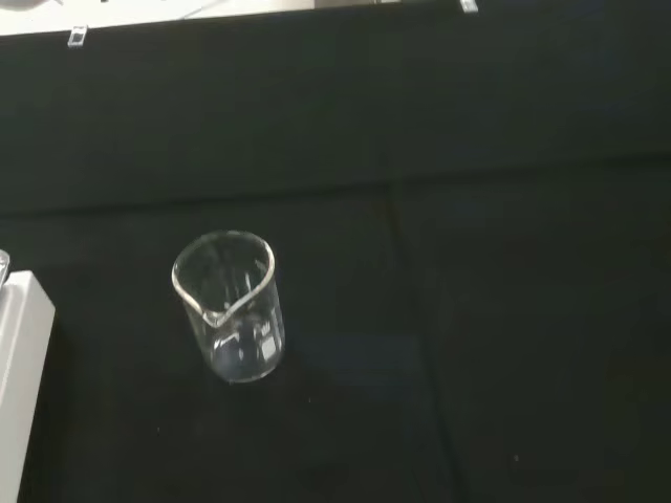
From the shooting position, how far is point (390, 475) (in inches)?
16.82

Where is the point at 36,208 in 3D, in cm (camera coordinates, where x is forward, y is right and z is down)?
(60.2, -28.1, -4.2)

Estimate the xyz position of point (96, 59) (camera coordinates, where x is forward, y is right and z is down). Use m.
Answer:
(0.762, -0.285, -0.228)

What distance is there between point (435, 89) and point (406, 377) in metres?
0.363

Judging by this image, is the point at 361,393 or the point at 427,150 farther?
the point at 427,150

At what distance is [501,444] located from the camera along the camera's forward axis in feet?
1.440

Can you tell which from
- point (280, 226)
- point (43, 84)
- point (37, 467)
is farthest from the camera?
point (43, 84)

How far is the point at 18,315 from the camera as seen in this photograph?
46.1 centimetres

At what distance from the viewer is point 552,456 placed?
43.3cm

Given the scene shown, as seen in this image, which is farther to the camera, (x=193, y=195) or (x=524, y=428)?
(x=193, y=195)

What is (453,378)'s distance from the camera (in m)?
0.473

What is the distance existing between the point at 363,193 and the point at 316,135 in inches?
3.89

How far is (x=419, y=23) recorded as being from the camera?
79.4 cm

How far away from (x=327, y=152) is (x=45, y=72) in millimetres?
359

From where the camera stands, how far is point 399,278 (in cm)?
53.6

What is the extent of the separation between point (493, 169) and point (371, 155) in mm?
119

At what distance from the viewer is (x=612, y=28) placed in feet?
2.541
